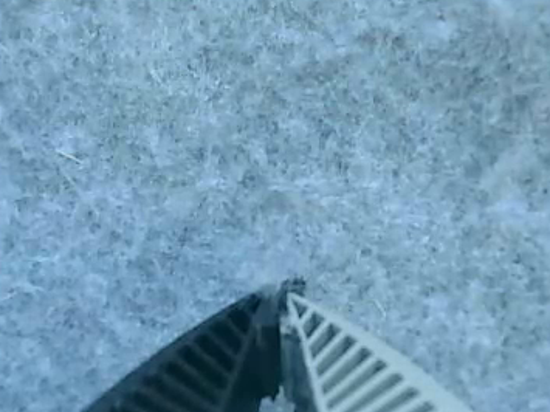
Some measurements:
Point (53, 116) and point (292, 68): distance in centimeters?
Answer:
5.1cm
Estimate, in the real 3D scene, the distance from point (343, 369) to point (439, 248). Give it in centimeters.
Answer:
3.9cm
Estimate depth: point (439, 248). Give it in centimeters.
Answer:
13.1cm
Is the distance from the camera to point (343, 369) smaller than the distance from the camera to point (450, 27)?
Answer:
yes
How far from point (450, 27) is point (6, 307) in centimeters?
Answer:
10.5cm
